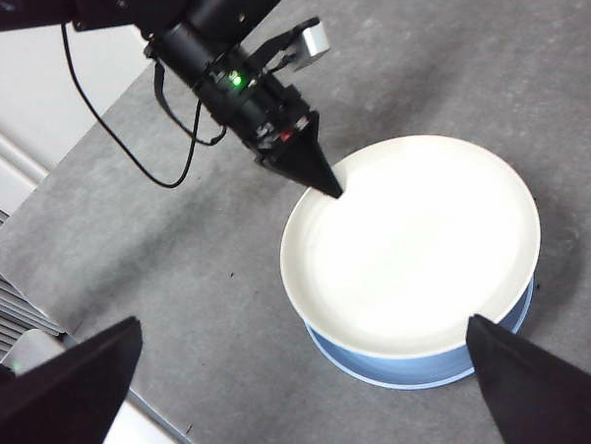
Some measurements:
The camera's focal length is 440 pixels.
Question: Need the closer of the spot at <141, 290> and the spot at <172, 165> to the camera. Answer in JSON.
Answer: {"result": "spot at <141, 290>"}

Question: Which one's nearer, the spot at <88, 352> or the spot at <267, 229>? Answer in JSON.
Answer: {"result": "spot at <88, 352>"}

Question: Which object lies further away from the lens, the spot at <279, 347> or the spot at <378, 80>? Answer in JSON.
Answer: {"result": "spot at <378, 80>"}

Question: I'd like the distance from the camera to the spot at <230, 136>. Give it in m. Answer in JSON.
Answer: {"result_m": 0.633}

Question: what is distance between the spot at <141, 290> and the spot at <230, 136>
Give it in m. Answer in JSON.
Answer: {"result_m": 0.245}

Question: What's the length of the vector from the spot at <88, 352> to the spot at <267, 229>, in m? Answer in JSON.
Answer: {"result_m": 0.407}

